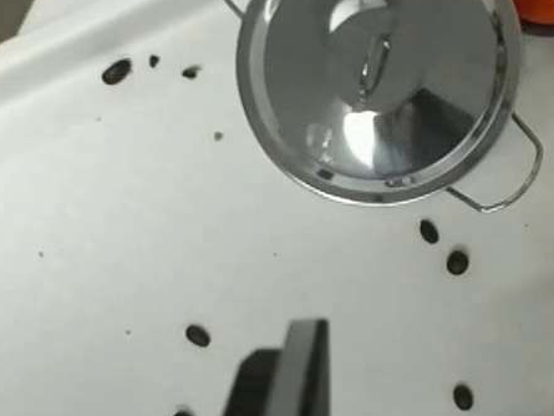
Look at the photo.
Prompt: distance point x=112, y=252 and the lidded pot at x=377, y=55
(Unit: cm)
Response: 16.3 centimetres.

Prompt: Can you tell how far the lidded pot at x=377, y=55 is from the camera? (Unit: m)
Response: 0.314 metres.

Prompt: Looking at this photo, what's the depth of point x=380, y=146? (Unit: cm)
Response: 31.4 centimetres.

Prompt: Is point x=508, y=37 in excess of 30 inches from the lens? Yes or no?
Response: No.

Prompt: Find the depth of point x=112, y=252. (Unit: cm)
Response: 41.4 centimetres.

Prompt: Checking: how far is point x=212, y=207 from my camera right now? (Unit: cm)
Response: 40.1 centimetres.

